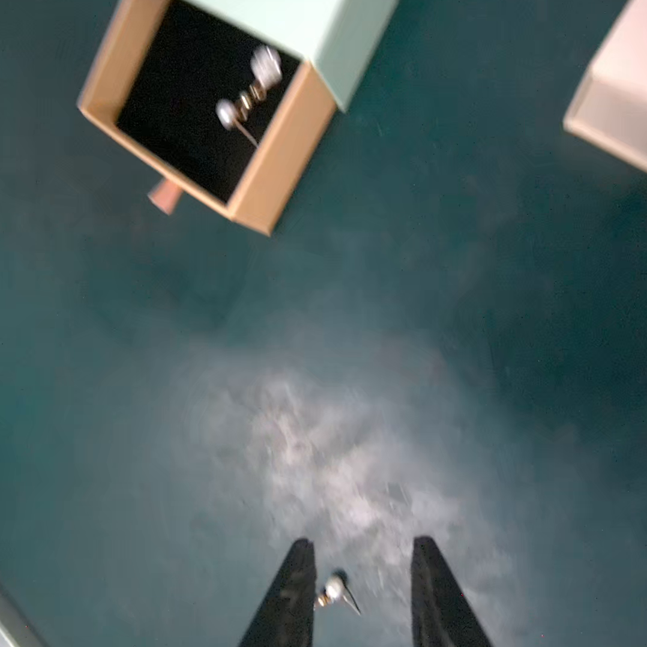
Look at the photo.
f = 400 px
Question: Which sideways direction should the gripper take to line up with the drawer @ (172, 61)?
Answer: left

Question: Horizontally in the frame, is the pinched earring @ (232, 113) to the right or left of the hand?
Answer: left

